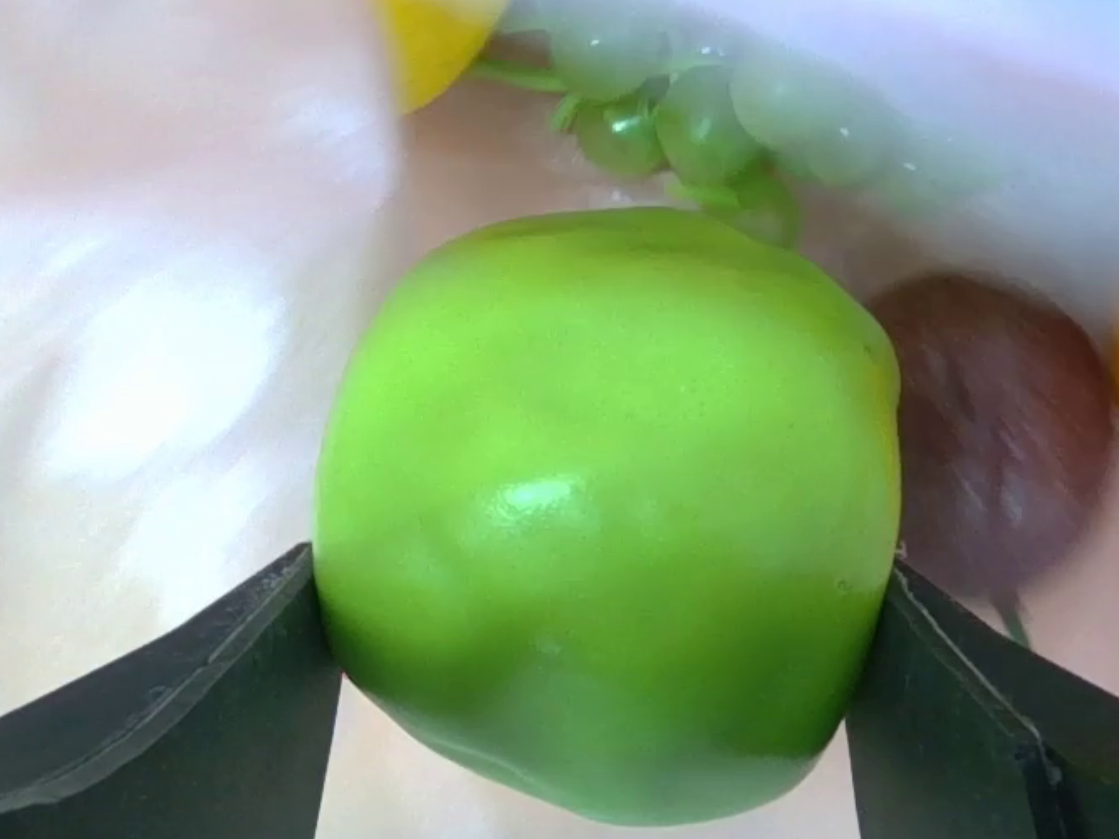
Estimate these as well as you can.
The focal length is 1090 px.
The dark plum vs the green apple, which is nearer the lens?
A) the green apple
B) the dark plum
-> A)
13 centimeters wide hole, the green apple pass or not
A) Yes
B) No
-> A)
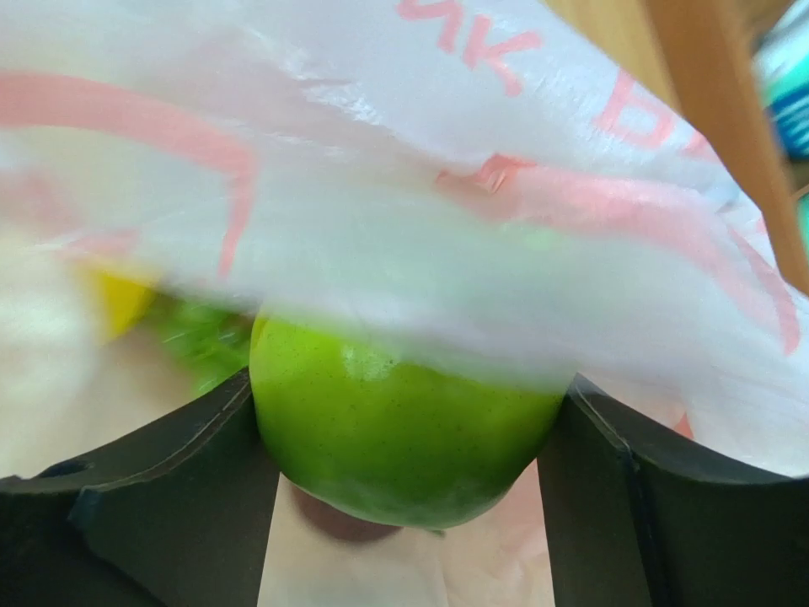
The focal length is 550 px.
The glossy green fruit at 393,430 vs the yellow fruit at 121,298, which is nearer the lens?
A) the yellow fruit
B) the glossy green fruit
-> B)
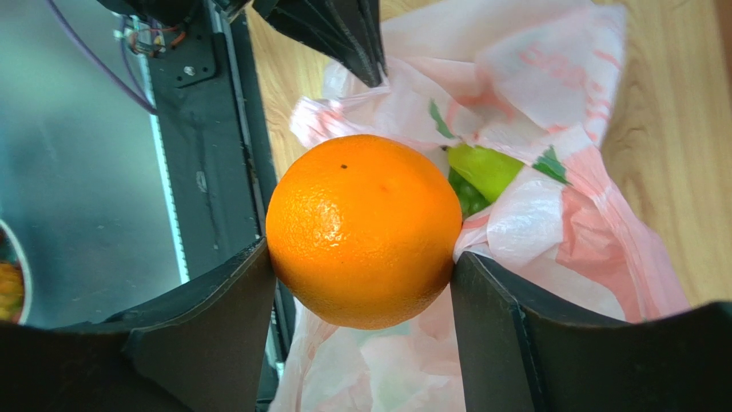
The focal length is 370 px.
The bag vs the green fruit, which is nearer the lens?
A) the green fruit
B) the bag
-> B)
